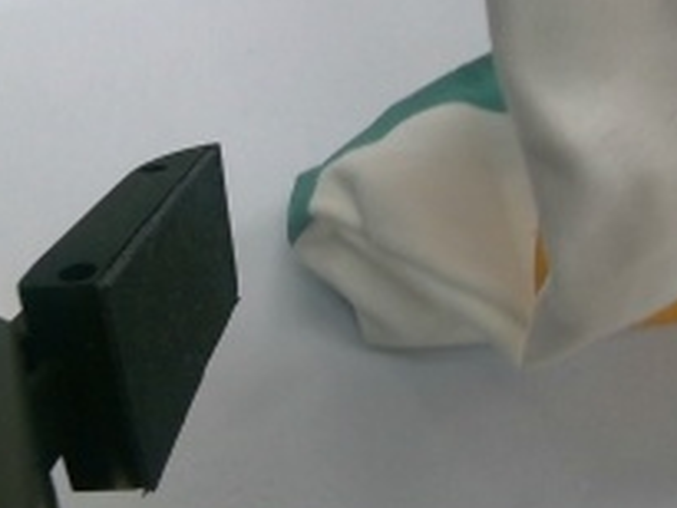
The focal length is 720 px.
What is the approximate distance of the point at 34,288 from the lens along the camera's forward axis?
0.075 metres

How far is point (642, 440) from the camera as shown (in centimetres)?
22.2

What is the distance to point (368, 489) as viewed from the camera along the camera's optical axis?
0.210 m

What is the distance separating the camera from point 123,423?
0.080 metres

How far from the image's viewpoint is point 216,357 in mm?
233

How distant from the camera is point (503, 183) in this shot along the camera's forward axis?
194 mm

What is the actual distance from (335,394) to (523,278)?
0.267ft

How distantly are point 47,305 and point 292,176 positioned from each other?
0.207 meters

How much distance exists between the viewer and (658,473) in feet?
0.708

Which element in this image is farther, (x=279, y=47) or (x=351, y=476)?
(x=279, y=47)

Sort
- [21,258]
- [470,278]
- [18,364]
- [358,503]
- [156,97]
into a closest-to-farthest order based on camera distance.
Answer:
[18,364], [470,278], [358,503], [21,258], [156,97]

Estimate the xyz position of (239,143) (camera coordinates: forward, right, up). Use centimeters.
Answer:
(28.9, -3.8, 4.4)

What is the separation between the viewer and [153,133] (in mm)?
289

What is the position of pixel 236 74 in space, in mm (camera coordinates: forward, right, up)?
(313, -43, 78)

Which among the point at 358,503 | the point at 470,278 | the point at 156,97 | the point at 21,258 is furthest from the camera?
the point at 156,97

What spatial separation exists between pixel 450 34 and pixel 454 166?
16.7cm

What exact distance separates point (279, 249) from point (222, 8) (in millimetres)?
144

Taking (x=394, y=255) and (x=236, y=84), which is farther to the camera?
(x=236, y=84)

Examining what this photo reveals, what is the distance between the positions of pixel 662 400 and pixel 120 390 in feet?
0.666

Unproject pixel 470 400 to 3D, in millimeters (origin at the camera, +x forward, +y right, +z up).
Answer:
(228, 42, -47)

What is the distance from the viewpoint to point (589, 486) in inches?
8.38

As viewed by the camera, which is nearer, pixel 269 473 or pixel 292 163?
pixel 269 473
